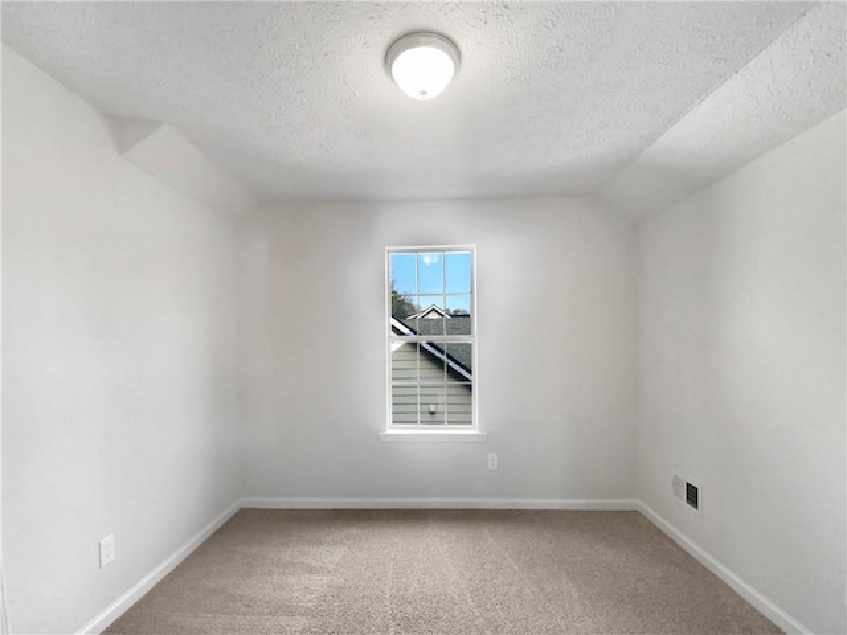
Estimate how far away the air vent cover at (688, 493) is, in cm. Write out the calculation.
Edge pixels: (673, 475), (699, 510)
Real span: about 27.3 cm
Apparent span = sqrt((699 - 673)^2 + (510 - 475)^2) = 44 px
Focal length: about 430 px
Distance from the camera = focal length * real span / apparent span = 430 * 27.3 / 44 = 266.8 cm
